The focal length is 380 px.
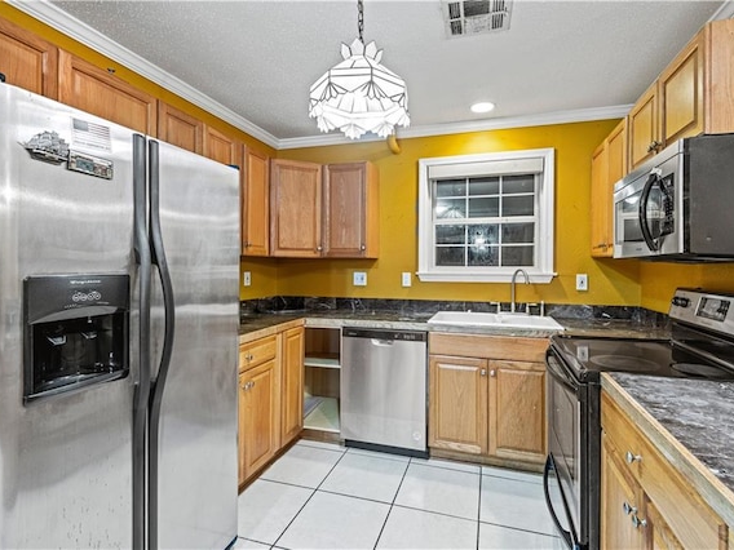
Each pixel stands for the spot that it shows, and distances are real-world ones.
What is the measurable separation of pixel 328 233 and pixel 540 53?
1.87 metres

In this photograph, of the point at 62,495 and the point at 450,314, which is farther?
the point at 450,314

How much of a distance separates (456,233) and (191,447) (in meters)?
2.45

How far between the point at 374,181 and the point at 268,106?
98 cm

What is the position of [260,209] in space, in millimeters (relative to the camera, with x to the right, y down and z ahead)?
(-781, -483, 2823)

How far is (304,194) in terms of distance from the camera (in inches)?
120

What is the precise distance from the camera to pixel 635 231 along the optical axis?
1.73 meters

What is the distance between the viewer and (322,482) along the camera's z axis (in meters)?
2.27

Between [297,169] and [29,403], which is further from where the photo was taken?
[297,169]

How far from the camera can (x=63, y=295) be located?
3.39 feet

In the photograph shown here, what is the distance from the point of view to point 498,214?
307 cm

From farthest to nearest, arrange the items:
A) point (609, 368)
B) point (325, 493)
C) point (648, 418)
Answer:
point (325, 493), point (609, 368), point (648, 418)

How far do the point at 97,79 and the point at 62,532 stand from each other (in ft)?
5.56

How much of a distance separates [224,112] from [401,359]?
220 centimetres

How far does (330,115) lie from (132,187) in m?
0.75

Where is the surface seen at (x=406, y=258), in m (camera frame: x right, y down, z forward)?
(0.34, -0.14, 3.22)

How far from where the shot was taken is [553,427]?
1893mm

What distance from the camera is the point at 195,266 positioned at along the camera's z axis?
1467 mm

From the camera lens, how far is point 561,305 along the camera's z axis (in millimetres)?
2806

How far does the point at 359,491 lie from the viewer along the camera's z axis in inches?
85.7

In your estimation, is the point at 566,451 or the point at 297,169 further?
the point at 297,169

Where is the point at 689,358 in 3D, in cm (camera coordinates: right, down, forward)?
(133, 34, 153)

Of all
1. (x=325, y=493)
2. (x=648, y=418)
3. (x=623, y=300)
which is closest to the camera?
(x=648, y=418)
